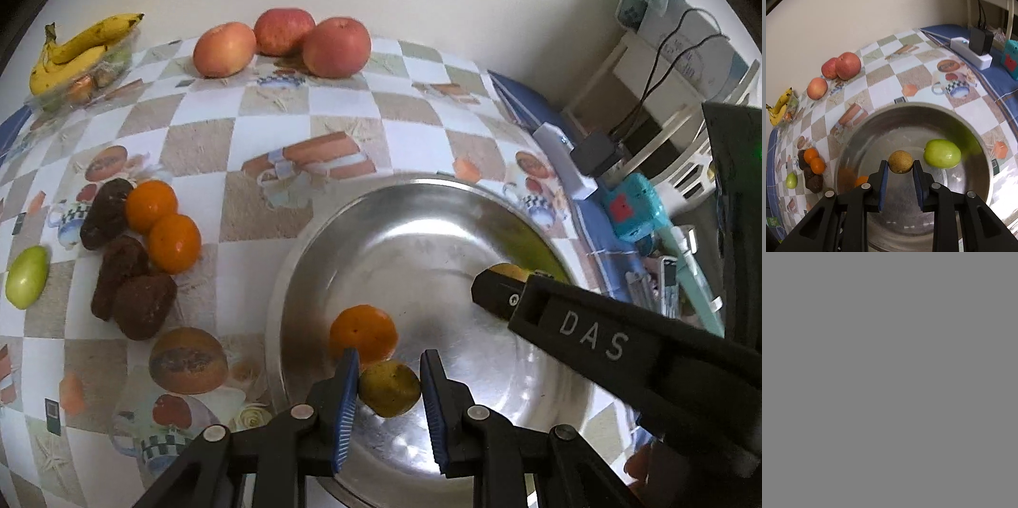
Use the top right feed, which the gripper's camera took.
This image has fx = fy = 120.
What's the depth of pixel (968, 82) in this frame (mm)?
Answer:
Looks like 185 mm.
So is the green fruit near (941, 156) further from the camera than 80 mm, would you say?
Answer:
Yes
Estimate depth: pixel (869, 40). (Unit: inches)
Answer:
About 13.8 in.
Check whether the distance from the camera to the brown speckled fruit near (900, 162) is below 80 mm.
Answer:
No
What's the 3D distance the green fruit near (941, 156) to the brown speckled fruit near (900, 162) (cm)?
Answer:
It's about 5.5 cm.
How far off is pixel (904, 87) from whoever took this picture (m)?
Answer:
Its depth is about 0.222 m.
